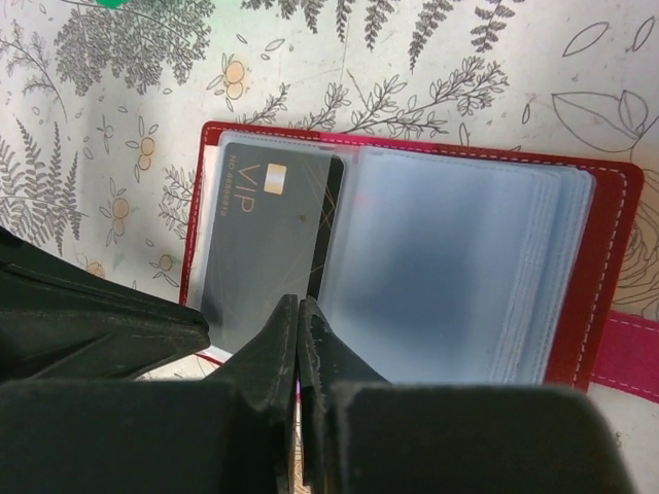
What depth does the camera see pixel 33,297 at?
~14.4 cm

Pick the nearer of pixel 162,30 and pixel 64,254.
Pixel 162,30

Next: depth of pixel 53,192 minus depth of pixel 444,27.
~10.3 cm

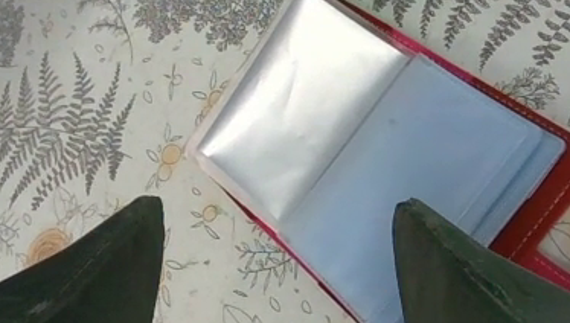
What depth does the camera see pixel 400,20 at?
~28.8 cm

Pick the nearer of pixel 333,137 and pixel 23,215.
Pixel 333,137

